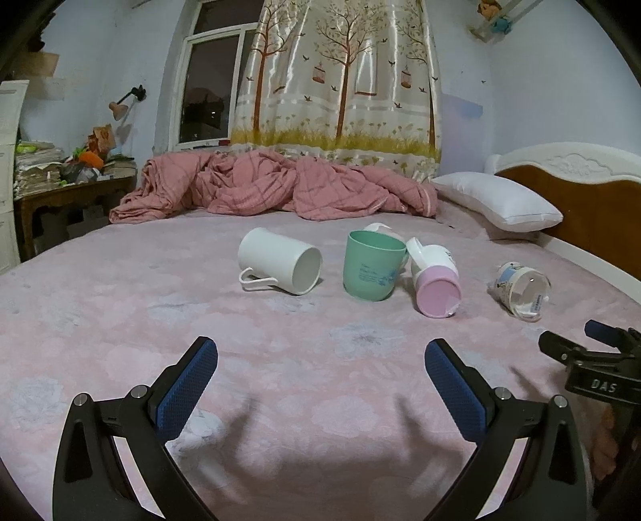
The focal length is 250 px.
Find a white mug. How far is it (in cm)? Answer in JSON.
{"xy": [281, 261], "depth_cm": 33.2}
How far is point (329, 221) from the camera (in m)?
0.89
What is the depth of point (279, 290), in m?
0.36
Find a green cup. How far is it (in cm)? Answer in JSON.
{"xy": [375, 255], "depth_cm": 32.7}
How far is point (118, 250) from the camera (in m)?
0.47
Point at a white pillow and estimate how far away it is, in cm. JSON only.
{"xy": [515, 209], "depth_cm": 66.4}
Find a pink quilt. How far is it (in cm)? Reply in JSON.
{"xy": [321, 417], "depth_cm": 15.0}
